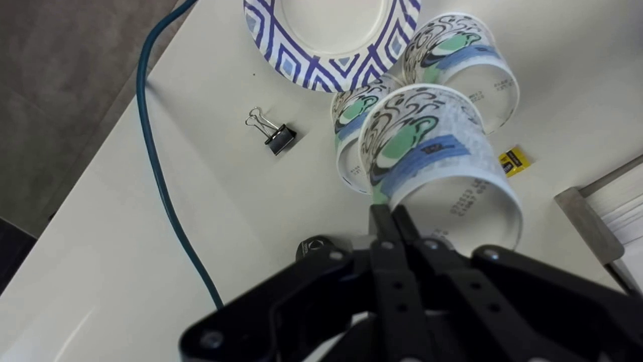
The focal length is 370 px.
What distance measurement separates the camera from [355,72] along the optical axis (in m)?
0.35

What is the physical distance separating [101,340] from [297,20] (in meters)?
0.71

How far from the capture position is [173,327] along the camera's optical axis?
0.67 m

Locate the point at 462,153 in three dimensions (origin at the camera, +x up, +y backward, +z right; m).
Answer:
(0.014, -0.170, 0.064)

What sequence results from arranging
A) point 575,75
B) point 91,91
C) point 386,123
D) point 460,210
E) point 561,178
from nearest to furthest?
1. point 460,210
2. point 386,123
3. point 575,75
4. point 561,178
5. point 91,91

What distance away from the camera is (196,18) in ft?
1.19

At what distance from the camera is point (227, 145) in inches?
17.40

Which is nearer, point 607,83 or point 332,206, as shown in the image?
point 607,83

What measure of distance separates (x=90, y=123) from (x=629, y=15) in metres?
1.62

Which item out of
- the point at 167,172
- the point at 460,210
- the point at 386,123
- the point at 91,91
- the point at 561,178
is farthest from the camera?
the point at 91,91

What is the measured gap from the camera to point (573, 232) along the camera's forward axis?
46.2 cm

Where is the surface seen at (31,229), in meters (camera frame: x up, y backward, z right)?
(-0.218, -1.783, -1.416)

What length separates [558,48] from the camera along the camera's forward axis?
348 mm

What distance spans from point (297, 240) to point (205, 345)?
1.440 feet

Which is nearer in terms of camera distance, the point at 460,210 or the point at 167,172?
the point at 460,210

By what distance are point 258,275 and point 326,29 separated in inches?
14.70

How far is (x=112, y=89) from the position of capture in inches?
53.26

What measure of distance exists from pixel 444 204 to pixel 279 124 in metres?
0.28

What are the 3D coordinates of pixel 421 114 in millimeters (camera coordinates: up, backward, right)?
(37, -198, 52)

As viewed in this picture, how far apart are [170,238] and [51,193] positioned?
1.49 m

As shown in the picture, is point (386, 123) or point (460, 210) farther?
point (386, 123)

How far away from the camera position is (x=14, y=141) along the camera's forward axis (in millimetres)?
1504

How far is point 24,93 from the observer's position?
1383 millimetres
